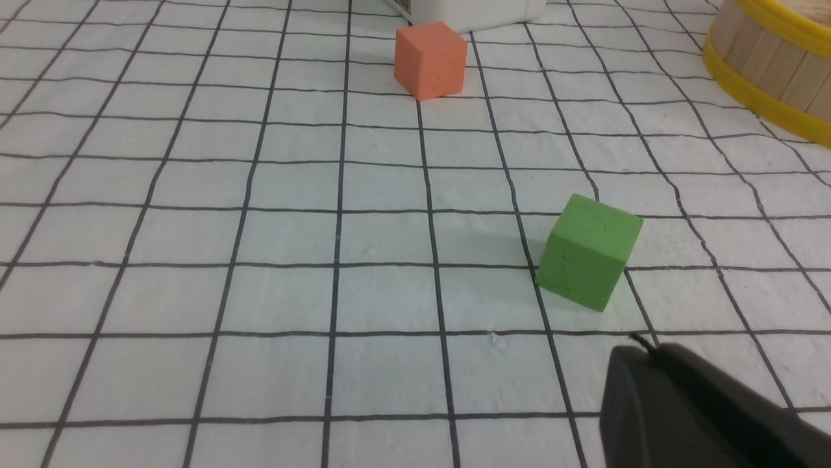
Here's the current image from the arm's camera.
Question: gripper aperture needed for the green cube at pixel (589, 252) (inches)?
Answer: 1.5 in

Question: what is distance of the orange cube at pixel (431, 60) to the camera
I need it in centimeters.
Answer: 41.0 cm

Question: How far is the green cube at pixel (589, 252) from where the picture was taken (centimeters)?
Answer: 27.8 cm

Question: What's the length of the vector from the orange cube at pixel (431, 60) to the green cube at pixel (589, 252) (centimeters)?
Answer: 20.0 cm

